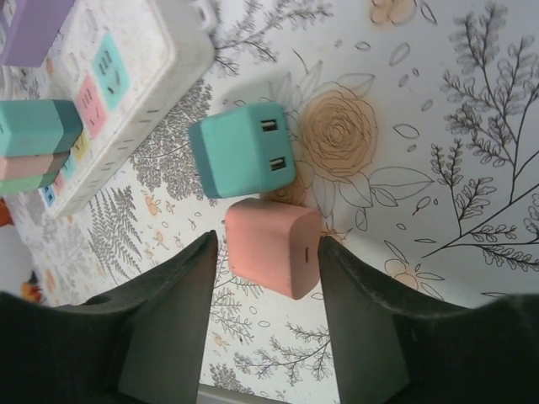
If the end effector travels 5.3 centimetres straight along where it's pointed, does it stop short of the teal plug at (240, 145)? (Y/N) N
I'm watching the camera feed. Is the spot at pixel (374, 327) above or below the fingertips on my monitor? below
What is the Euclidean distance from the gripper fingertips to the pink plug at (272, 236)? 0.4 centimetres
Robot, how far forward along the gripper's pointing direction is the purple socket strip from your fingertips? 20.4 centimetres
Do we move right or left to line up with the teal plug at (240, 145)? left
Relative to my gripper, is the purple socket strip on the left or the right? left
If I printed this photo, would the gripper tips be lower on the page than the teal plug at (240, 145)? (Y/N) Y
